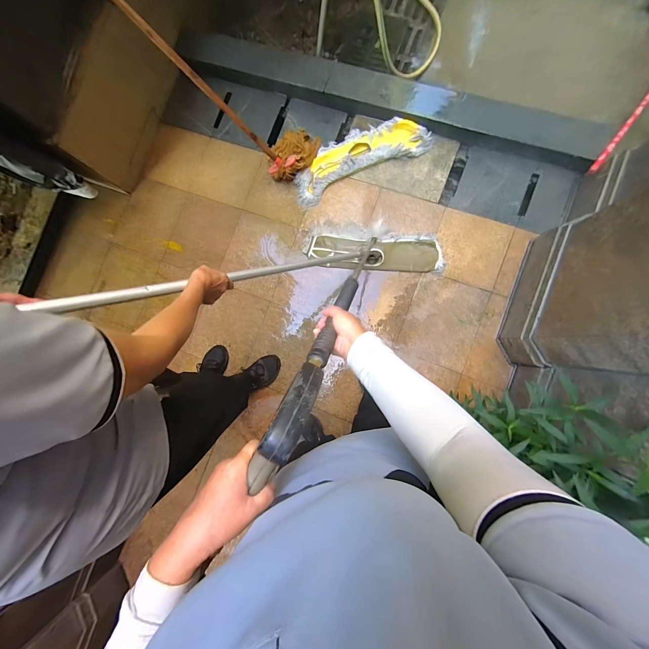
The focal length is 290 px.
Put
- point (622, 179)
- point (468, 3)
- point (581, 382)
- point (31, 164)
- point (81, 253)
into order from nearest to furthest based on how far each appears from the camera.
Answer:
point (581, 382) < point (622, 179) < point (31, 164) < point (81, 253) < point (468, 3)

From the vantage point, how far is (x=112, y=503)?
1.289 ft

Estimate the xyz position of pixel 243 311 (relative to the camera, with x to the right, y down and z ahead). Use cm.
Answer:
(-38.0, -6.3, 134.3)

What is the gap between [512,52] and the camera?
68.90 inches

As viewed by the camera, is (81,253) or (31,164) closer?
(31,164)

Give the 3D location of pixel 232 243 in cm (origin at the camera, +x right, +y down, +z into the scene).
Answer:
(-44.5, -39.1, 138.2)

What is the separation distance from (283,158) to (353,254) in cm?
56.0

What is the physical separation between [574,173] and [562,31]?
113.8 centimetres

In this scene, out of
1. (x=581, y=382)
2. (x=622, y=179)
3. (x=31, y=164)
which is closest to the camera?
(x=581, y=382)

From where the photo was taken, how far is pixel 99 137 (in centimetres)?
129.3

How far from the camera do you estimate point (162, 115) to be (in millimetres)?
1492

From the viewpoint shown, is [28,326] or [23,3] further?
[23,3]

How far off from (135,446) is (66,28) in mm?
1566

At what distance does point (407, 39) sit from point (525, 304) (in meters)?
1.623

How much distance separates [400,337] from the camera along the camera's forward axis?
4.078 ft

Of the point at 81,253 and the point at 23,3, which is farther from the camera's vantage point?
the point at 81,253

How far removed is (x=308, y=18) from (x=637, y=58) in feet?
5.583

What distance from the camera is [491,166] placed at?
4.120 feet

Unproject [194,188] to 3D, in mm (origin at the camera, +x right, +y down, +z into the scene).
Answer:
(-655, -686, 1441)

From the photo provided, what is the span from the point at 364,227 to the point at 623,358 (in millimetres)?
971

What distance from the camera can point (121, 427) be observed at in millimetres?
430

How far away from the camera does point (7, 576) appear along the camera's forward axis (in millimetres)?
301

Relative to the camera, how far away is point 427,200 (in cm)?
128.9
